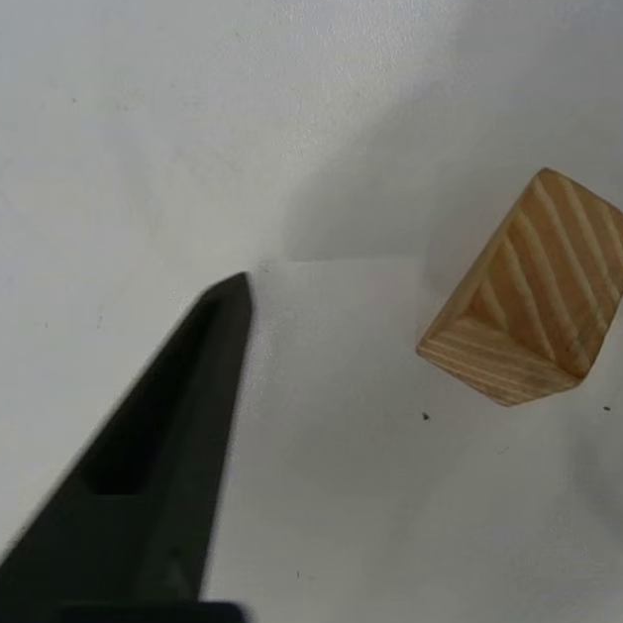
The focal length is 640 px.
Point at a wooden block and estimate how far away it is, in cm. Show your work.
Pixel: (532, 291)
Endpoints: (478, 256), (605, 337)
Apparent size = √((605 - 478)² + (337 - 256)²) = 151 px
Physical size ≈ 2.7 cm
Distance from the camera = focal length · physical size / apparent size = 640 · 2.7 / 151 = 11.4 cm
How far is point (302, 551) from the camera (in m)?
0.17
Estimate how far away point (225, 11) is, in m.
0.12
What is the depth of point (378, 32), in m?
0.12
